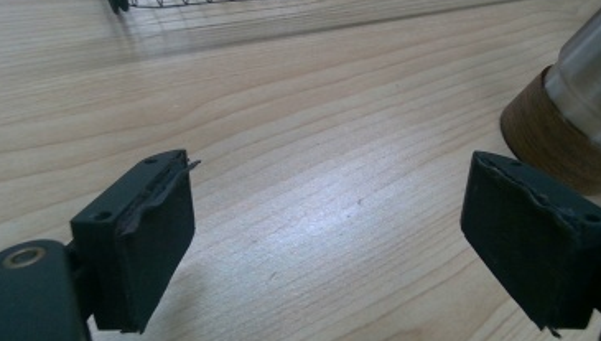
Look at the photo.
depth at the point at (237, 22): 8.1 inches
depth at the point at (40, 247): 2.6 inches
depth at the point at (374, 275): 5.4 inches
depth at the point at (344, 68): 8.0 inches
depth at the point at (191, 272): 4.9 inches
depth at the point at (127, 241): 2.7 inches
